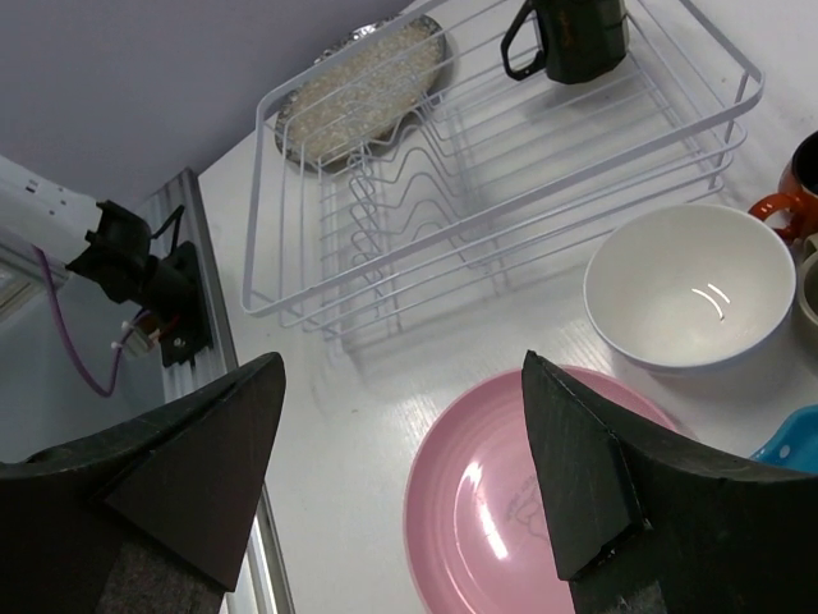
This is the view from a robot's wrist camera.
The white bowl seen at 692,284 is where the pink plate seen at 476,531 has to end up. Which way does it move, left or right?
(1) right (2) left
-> 1
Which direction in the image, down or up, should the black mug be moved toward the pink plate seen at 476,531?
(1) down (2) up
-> 1
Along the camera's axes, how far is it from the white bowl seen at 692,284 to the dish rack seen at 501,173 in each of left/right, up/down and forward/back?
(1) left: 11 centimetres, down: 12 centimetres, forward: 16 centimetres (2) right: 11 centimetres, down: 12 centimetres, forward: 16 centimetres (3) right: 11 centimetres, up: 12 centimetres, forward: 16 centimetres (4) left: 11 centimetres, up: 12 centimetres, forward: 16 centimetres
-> 4
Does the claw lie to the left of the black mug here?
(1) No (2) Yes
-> 2
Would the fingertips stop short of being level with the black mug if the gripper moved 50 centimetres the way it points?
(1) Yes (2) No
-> 2
